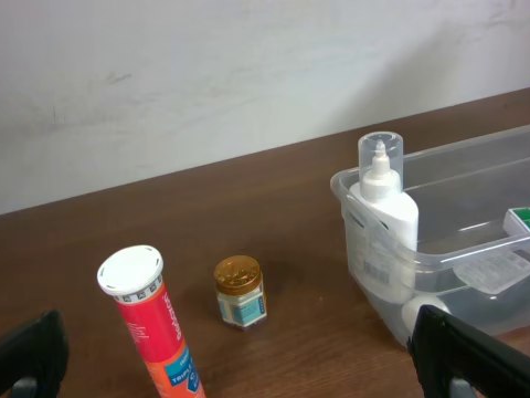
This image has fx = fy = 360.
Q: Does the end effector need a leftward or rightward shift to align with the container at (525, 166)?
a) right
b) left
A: a
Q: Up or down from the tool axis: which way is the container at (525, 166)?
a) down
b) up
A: a
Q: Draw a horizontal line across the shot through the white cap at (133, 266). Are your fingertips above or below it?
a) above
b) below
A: b
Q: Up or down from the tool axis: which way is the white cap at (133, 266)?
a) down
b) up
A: a
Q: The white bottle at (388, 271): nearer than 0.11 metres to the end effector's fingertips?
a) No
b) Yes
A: a
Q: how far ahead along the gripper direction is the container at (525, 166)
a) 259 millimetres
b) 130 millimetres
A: a
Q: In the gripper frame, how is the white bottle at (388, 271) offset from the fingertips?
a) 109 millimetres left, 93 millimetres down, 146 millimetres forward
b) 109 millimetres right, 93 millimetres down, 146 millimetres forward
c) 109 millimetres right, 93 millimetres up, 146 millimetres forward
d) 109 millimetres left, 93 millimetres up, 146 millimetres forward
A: b
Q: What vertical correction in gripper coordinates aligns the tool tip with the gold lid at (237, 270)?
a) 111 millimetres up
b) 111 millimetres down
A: b
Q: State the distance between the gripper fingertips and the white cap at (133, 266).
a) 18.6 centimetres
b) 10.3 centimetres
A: b
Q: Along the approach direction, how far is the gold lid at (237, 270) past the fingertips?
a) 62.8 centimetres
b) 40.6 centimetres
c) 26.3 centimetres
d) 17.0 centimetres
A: d
